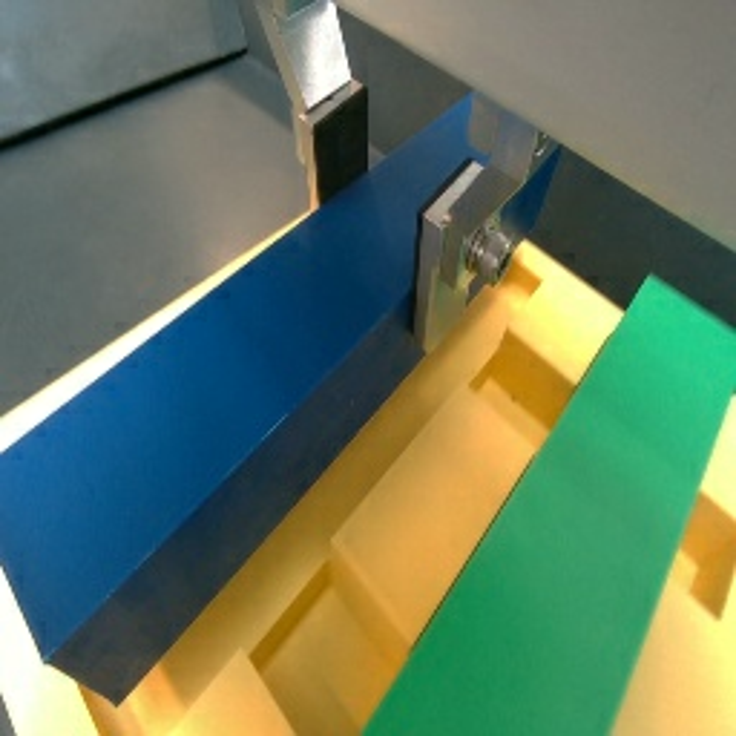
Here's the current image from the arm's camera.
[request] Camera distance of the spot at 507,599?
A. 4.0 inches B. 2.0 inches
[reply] A. 4.0 inches
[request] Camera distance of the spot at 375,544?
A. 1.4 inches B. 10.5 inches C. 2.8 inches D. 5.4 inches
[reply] D. 5.4 inches
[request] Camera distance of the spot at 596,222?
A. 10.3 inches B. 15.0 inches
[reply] A. 10.3 inches
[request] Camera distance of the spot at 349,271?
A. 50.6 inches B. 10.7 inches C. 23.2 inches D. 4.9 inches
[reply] D. 4.9 inches
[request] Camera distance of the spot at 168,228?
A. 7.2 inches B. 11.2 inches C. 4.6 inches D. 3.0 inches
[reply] B. 11.2 inches
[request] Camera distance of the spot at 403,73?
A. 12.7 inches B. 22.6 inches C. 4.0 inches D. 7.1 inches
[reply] A. 12.7 inches
